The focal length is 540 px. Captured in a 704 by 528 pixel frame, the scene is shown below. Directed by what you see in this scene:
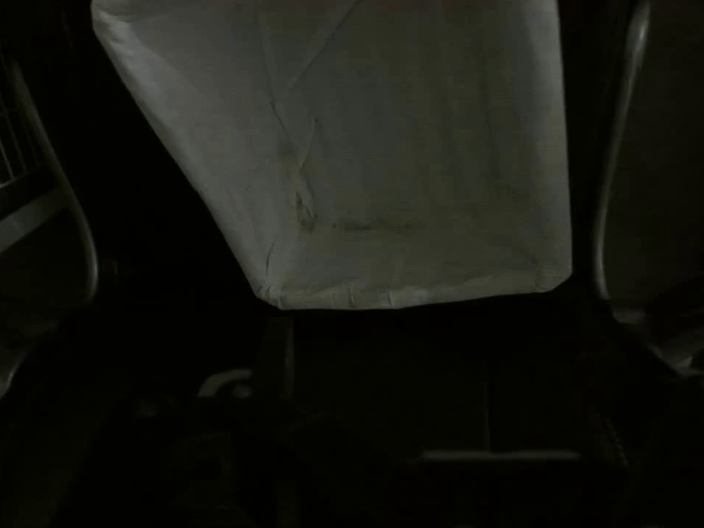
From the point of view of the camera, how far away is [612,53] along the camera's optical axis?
1.428ft

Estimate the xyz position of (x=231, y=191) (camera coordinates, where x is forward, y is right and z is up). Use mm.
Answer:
(456, -103, 62)

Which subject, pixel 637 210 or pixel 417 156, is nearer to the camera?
pixel 417 156

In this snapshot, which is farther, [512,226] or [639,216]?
[639,216]

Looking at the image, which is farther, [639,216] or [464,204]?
[639,216]

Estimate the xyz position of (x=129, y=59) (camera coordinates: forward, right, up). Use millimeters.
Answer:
(366, -152, 140)

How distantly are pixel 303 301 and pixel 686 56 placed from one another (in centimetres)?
74.2

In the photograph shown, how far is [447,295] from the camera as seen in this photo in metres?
0.49

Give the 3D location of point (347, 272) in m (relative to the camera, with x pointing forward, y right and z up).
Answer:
(0.517, -0.004, -0.008)

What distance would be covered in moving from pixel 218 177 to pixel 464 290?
0.23 m

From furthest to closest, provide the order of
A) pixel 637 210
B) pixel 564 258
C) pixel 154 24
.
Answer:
pixel 637 210 → pixel 564 258 → pixel 154 24

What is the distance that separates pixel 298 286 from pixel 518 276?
0.655ft

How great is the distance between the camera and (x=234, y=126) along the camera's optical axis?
0.47 meters

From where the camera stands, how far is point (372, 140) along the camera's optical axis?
0.50 meters

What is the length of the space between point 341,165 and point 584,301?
0.878 feet

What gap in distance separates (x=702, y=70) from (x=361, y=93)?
2.183ft

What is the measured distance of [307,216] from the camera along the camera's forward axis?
54.7 cm

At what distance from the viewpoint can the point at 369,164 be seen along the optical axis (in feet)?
1.67

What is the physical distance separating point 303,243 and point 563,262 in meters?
0.24

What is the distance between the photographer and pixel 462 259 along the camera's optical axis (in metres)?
0.50

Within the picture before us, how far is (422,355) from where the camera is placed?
0.59 meters

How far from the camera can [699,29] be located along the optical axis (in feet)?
2.70

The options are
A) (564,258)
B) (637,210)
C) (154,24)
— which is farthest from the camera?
(637,210)
